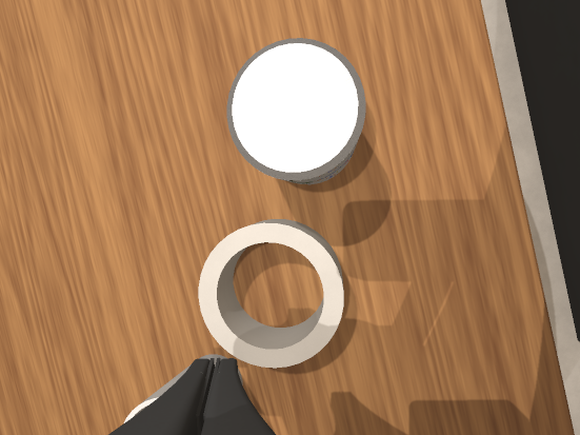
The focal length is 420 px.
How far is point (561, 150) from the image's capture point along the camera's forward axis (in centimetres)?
85.5

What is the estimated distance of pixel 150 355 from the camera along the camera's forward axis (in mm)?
353

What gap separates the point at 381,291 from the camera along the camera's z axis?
12.92 inches

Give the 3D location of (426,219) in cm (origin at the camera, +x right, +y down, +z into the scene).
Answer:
(10.4, 0.2, 32.1)

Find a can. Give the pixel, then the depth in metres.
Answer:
[297,111], 0.218 metres

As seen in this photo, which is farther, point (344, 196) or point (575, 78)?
point (575, 78)

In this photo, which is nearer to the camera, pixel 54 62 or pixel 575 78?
pixel 54 62

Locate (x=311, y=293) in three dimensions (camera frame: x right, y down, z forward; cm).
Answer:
(1.7, 6.1, 33.4)

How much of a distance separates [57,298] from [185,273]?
0.402ft

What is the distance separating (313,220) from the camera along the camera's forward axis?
331 mm

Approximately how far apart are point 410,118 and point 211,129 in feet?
0.508

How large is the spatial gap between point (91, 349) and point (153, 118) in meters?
0.209

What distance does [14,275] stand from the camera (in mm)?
363

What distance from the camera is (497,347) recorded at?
0.321 metres

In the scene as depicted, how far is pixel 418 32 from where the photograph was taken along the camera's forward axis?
0.315 metres

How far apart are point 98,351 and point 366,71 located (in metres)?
0.324

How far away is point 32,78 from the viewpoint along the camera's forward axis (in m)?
0.351
